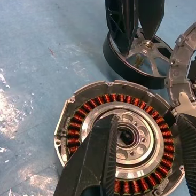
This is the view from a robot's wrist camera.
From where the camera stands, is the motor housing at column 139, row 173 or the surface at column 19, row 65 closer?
the motor housing at column 139, row 173
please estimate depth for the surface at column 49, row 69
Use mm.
Close to 215mm.
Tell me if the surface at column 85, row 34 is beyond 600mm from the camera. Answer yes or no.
no
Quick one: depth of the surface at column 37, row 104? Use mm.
Roughly 188mm.
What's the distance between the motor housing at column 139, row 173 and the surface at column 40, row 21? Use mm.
It's about 210mm.
